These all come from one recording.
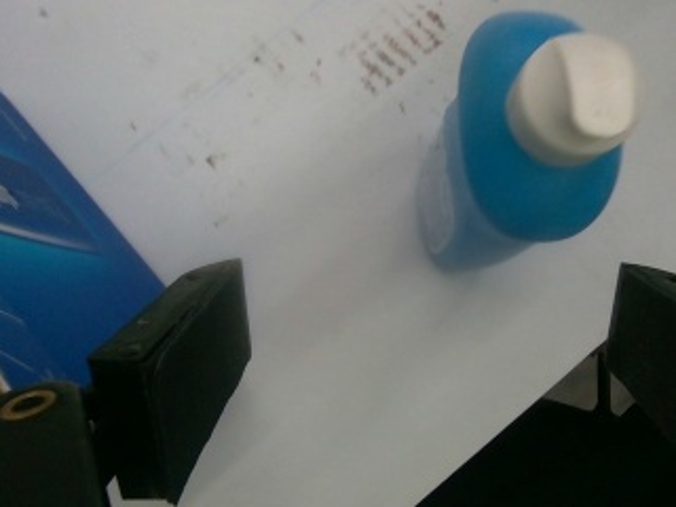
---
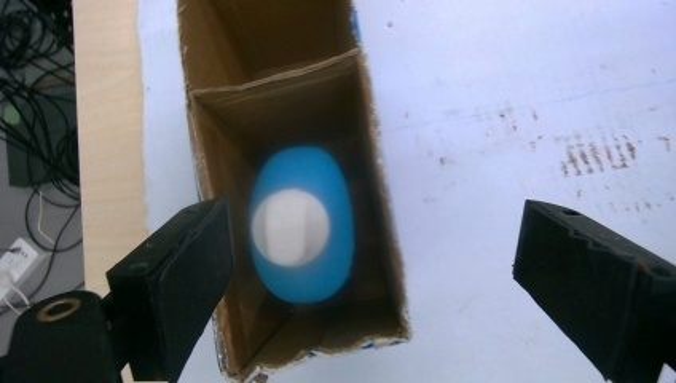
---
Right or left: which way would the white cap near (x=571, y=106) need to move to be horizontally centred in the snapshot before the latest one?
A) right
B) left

B

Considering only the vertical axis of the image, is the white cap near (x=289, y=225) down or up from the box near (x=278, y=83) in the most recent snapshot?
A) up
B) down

B

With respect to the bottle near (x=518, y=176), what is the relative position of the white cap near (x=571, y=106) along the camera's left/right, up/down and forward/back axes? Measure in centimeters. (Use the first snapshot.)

0.5cm to the right / 1.2cm up / 2.6cm back

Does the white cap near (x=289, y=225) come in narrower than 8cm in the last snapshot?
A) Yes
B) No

A

